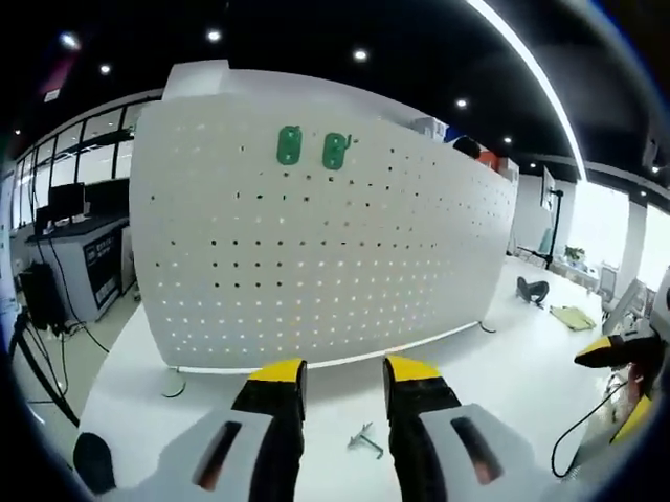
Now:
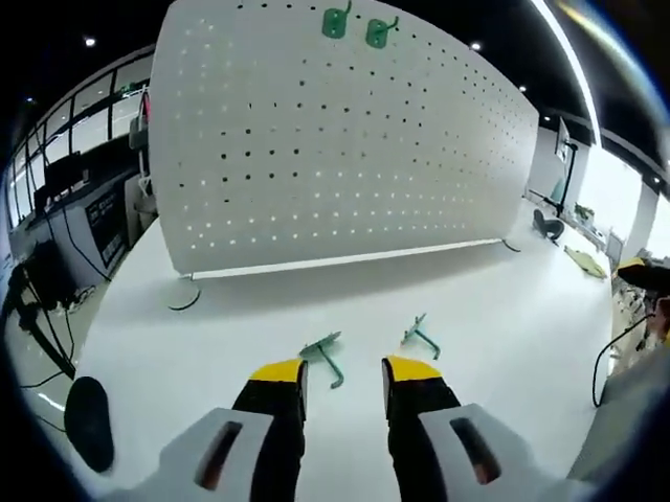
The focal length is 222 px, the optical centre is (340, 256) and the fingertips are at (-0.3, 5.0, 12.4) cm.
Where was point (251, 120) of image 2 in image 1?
[219, 231]
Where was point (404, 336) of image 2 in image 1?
[350, 441]
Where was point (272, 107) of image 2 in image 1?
[235, 220]
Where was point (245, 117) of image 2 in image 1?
[213, 228]
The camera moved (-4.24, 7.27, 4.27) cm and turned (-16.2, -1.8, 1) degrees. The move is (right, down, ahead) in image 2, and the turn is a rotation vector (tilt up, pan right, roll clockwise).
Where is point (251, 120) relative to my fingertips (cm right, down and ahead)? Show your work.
Same point in image 1: (219, 231)
Lens distortion: too large to triangulate
Estimated depth ≈ 17.8 cm
Right of the camera ≈ -8.8 cm
Down from the camera ≈ -13.5 cm
From the fingertips = (right, down, depth) - fingertips = (-8.8, -13.5, 17.8) - (-0.3, 5.0, 12.4) = (-8.5, -18.5, 5.4) cm
Would closing now pinch that exact spot? no
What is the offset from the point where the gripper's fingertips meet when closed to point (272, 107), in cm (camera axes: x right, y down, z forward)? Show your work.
Same point in image 1: (235, 220)
Lens distortion: too large to triangulate
Estimated depth ≈ 17.7 cm
Right of the camera ≈ -6.7 cm
Down from the camera ≈ -14.9 cm
From the fingertips = (right, down, depth) - fingertips = (-6.7, -14.9, 17.7) - (-0.3, 5.0, 12.4) = (-6.4, -19.9, 5.3) cm
Would closing now pinch that exact spot? no
